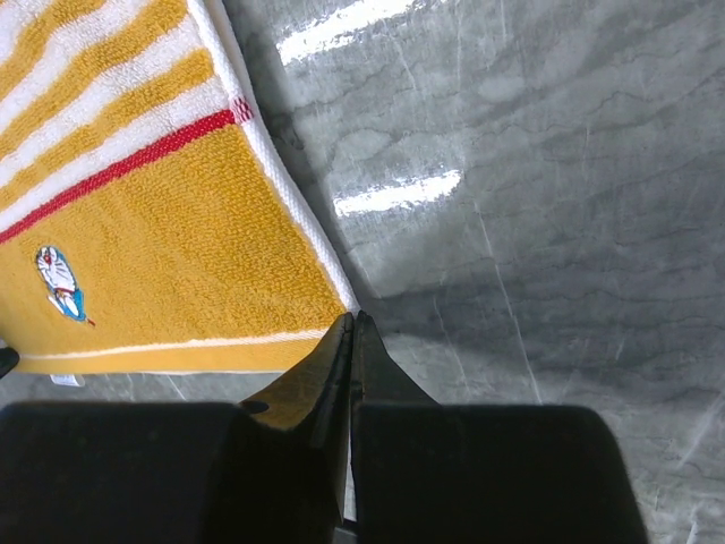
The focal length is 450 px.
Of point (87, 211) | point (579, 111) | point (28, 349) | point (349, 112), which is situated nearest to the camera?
point (579, 111)

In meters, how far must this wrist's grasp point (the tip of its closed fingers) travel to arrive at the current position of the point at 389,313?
0.01

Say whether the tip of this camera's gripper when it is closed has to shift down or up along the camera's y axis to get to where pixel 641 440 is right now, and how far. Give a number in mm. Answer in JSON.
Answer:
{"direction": "down", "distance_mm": 31}

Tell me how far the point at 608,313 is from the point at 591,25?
0.223ft

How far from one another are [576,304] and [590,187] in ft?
0.11

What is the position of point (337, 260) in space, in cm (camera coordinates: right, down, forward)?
(-1.1, -0.3, 14.5)

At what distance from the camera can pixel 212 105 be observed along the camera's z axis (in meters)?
0.13

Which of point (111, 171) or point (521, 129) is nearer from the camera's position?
point (521, 129)

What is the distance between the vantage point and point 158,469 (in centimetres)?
3.1

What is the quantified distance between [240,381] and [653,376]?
0.571 ft

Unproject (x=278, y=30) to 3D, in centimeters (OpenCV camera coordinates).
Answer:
(-2.5, -6.4, 11.8)

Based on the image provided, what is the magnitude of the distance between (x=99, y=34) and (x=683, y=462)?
217mm

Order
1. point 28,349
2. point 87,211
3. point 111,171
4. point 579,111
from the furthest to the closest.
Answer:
point 28,349 > point 87,211 > point 111,171 > point 579,111

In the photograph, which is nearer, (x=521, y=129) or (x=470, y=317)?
(x=521, y=129)

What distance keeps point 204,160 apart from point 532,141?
0.10 m

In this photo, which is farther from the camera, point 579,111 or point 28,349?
point 28,349

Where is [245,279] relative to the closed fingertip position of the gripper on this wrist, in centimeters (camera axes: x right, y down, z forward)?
(-4.2, -1.5, 1.7)

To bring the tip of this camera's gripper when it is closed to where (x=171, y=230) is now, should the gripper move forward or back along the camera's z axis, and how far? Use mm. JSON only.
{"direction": "forward", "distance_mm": 22}

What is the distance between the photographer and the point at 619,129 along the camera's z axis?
0.09 metres

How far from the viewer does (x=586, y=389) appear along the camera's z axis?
12.9 cm

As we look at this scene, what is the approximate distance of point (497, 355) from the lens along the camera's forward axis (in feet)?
0.45

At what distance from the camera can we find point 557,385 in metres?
0.13

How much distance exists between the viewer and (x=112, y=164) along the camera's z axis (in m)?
0.17

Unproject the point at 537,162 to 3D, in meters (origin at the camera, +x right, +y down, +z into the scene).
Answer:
(0.039, -0.025, 0.105)

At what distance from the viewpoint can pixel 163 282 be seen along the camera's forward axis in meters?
0.19

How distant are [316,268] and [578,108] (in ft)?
0.29

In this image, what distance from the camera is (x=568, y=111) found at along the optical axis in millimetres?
96
